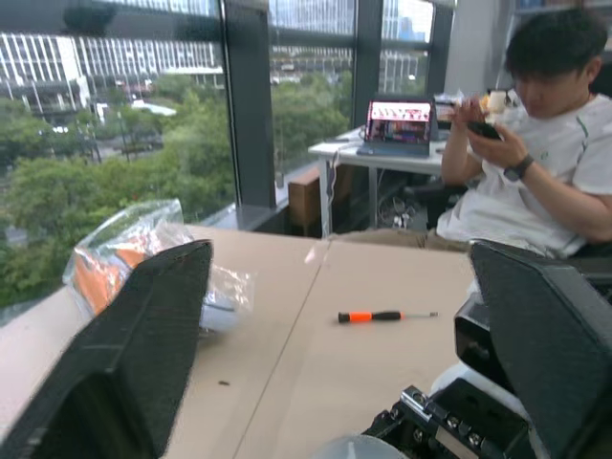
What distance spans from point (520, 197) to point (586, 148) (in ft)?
0.587

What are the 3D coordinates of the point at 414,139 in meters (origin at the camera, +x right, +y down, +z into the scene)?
(0.388, -0.336, 1.357)

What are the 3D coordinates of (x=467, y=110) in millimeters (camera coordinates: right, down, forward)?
(377, -288, 884)

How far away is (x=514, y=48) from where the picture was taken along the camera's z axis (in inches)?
34.83

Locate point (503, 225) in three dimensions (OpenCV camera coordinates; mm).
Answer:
(493, -20, 946)

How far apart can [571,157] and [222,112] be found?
0.968 metres

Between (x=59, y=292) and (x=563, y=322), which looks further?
(x=59, y=292)

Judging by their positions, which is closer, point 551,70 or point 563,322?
point 563,322

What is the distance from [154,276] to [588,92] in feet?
3.789

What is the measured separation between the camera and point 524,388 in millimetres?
80

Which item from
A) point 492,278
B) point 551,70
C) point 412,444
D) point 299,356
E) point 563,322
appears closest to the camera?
point 563,322

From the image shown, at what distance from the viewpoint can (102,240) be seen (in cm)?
49.1

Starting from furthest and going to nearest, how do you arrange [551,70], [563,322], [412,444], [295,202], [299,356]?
[295,202] → [551,70] → [299,356] → [412,444] → [563,322]

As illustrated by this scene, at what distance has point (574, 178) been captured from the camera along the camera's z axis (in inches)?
35.15

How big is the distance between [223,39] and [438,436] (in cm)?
122.6

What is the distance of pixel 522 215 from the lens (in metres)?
0.930

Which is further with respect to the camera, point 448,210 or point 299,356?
point 448,210

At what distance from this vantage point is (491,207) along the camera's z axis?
3.169 feet

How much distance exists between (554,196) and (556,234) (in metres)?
0.104

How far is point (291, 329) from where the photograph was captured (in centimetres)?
48.0

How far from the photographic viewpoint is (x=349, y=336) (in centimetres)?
47.1

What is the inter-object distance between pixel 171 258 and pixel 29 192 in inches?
37.34

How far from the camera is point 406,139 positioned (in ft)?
4.464
